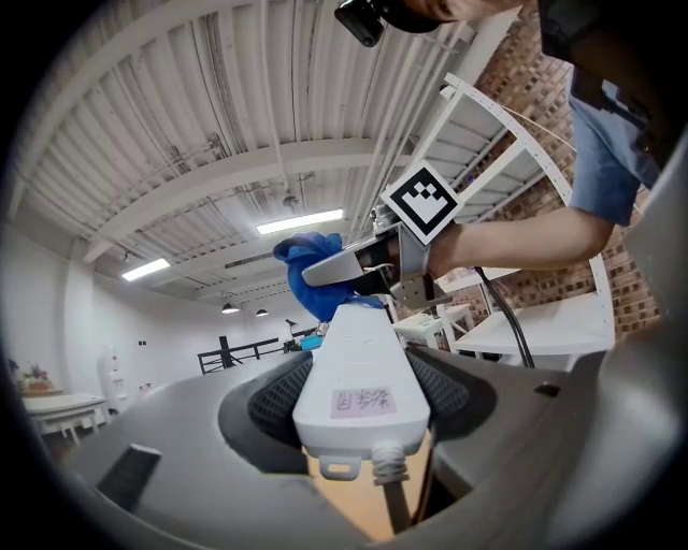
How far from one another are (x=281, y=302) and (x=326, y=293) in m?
4.97

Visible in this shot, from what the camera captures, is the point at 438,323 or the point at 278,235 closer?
the point at 438,323

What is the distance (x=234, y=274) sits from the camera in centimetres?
358.1

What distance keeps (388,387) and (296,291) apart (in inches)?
6.15

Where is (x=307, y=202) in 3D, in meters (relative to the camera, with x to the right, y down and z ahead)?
(-0.764, -1.172, 2.573)

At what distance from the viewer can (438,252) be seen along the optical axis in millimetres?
169

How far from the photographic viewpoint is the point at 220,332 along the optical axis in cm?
390.6

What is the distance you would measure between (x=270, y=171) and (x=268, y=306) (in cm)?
409.8

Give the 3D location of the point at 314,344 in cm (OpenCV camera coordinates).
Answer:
(-50.7, 95.8, 199.5)

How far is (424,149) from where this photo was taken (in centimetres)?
86.5

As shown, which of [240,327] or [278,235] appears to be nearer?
[278,235]

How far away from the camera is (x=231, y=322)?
4.17 meters

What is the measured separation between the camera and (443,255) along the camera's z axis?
6.62 inches

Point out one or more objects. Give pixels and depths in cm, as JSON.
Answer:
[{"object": "strip", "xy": [360, 377], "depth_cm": 8.1}, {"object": "cloth", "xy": [304, 254], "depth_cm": 18.8}]

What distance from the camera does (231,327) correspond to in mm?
4127

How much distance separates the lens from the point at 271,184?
195.1cm

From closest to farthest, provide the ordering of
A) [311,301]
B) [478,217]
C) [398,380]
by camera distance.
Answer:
[398,380] → [311,301] → [478,217]

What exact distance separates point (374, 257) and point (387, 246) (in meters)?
0.02
